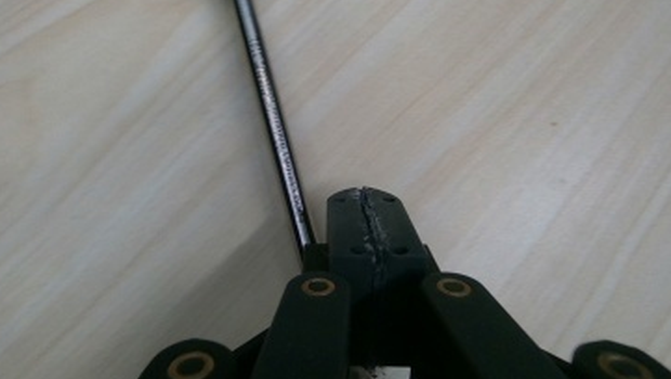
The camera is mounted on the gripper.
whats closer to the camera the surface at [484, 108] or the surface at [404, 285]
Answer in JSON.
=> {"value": "surface at [404, 285]"}
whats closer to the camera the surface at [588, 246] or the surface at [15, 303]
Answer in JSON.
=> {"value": "surface at [15, 303]"}
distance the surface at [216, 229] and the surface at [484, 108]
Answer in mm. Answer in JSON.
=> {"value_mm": 94}
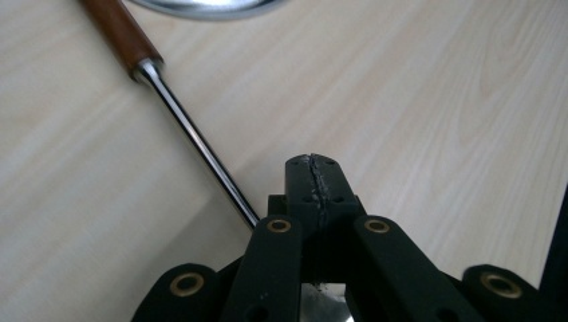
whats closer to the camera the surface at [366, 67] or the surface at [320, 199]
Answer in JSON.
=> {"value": "surface at [320, 199]"}
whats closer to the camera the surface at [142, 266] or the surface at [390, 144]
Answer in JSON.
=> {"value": "surface at [142, 266]"}
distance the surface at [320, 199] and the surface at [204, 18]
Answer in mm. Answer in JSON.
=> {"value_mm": 131}
